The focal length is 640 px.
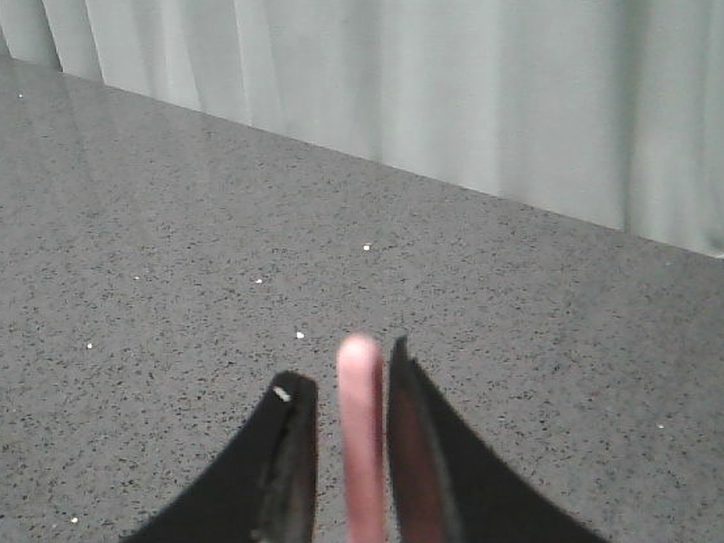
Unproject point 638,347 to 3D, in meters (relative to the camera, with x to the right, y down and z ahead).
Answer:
(0.184, 0.050, 0.444)

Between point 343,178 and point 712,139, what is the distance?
0.325 metres

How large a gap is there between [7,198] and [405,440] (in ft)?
2.152

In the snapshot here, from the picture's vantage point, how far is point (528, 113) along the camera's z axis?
1.830 ft

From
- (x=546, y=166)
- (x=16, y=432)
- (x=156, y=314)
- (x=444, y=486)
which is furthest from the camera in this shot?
(x=546, y=166)

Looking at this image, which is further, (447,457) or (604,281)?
(604,281)

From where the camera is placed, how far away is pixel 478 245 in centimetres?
54.8

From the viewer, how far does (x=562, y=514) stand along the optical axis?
0.072m

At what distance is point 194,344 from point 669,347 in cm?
32.2

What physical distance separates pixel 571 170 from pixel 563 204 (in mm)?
35

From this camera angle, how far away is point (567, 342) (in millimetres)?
450

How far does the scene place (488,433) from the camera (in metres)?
0.386

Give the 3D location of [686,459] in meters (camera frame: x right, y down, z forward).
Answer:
(0.178, 0.103, 0.370)

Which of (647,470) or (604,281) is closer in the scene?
(647,470)

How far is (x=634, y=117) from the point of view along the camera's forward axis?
528 millimetres

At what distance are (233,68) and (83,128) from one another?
20.8 cm

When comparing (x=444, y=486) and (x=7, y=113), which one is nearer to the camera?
(x=444, y=486)

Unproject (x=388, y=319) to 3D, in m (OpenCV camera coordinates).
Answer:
(0.019, 0.035, 0.471)

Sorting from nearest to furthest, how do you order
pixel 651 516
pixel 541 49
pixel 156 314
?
pixel 651 516, pixel 156 314, pixel 541 49

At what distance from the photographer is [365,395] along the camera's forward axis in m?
0.113

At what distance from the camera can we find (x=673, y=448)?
0.377 m

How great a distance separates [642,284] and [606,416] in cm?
14.6

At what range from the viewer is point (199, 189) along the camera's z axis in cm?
64.3
